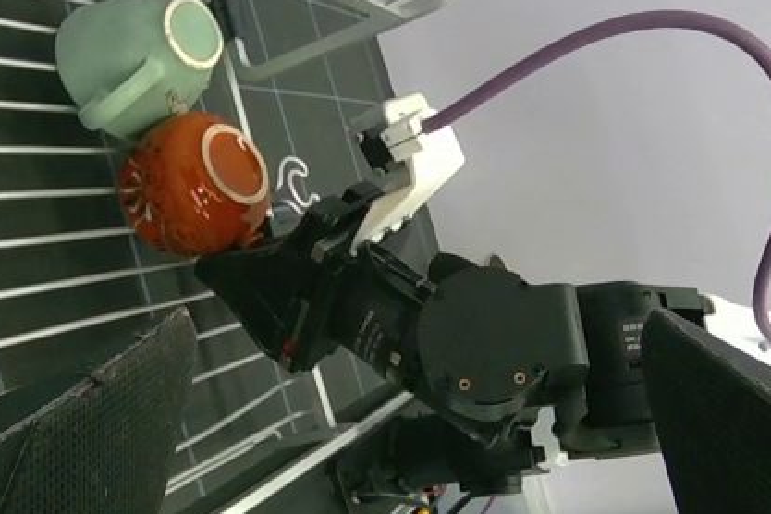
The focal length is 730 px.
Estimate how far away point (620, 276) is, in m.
0.851
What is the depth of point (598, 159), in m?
0.844
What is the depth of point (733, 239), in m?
0.802
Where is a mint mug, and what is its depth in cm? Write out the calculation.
Position in the image: (135, 63)
Opposite edges: (68, 92), (216, 18)
Apparent span = sqrt((216 - 68)**2 + (92 - 18)**2) = 165 px
True span ~ 9.1 cm
Distance = focal length * true span / apparent span = 730 * 9.1 / 165 = 40.3 cm
